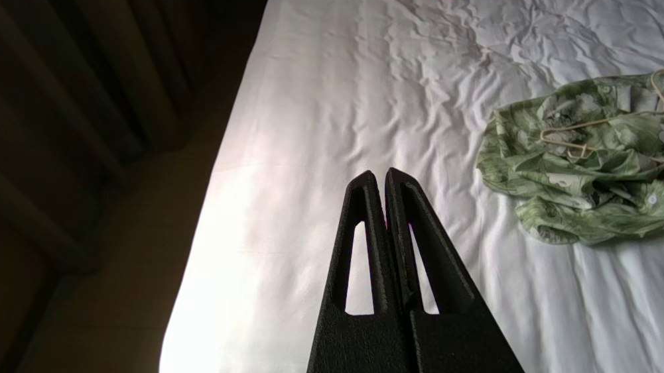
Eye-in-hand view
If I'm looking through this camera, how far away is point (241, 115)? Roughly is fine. Looks like 0.77 m.
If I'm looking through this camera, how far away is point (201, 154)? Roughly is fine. Looks like 1.44 m.
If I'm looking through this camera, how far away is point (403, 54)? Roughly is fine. Looks like 0.86 m.
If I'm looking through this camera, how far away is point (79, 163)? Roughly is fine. Looks like 1.15 m.
